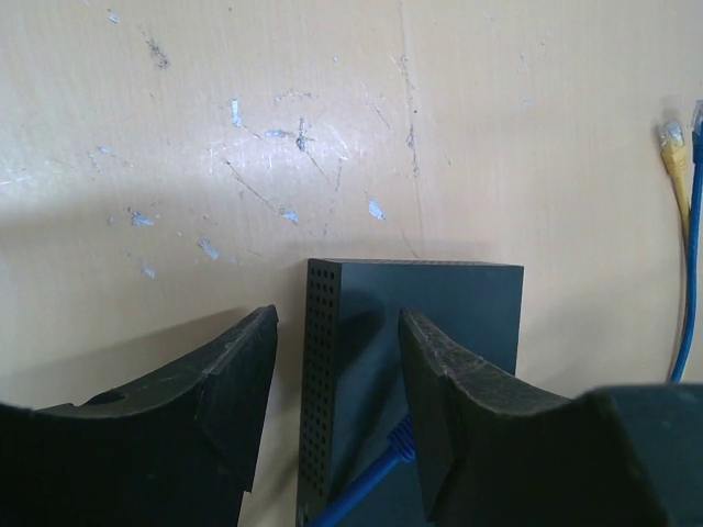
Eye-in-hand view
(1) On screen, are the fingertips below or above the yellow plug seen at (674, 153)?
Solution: Below.
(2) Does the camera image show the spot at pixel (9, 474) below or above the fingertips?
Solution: Below.
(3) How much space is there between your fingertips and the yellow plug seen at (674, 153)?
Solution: Approximately 0.303 m.
